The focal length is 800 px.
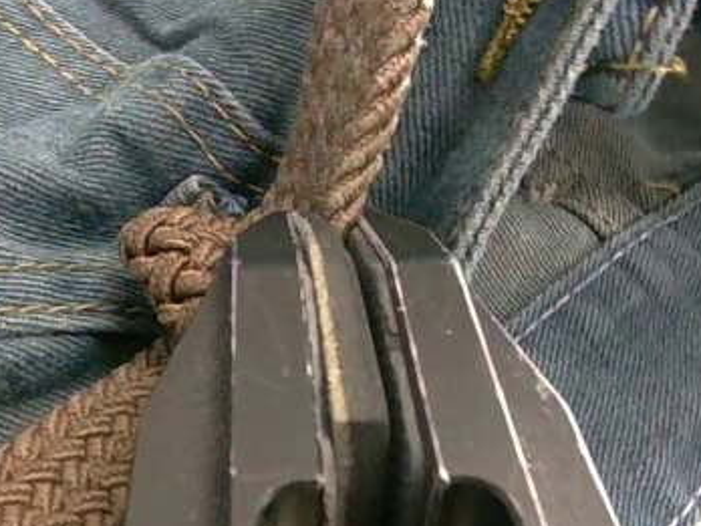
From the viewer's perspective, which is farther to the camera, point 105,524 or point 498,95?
point 498,95

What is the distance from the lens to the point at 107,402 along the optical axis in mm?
79

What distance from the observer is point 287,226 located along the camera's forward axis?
79 mm

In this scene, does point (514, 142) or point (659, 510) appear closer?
point (514, 142)

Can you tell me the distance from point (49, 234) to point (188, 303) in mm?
32

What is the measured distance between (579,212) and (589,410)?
0.038m

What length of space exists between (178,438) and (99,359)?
45mm

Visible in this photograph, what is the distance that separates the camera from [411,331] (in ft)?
0.217

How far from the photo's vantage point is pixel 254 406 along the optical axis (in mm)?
60

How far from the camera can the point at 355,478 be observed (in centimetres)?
6.1

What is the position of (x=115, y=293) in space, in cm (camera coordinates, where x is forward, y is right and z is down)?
(10.4, -3.2, 0.4)

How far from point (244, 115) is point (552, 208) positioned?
0.062 metres

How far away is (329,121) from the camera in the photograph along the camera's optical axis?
0.299ft

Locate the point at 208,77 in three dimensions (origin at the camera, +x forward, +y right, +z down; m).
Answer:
(0.125, -0.023, -0.030)

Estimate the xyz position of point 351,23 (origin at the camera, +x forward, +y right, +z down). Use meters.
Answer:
(0.091, 0.000, -0.028)

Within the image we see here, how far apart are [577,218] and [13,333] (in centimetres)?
10.2

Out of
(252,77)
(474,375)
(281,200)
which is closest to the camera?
(474,375)

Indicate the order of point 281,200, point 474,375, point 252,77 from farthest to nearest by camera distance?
point 252,77 > point 281,200 > point 474,375

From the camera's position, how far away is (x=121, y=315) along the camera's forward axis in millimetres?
103

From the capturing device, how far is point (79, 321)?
100mm

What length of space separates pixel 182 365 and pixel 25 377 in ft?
0.130

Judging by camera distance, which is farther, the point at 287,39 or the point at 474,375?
the point at 287,39

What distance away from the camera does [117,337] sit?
0.335 feet
